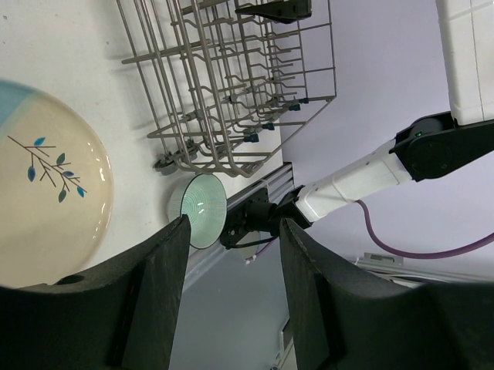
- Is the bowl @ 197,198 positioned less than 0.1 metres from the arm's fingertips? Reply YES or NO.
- NO
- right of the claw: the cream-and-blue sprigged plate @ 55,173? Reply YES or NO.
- NO
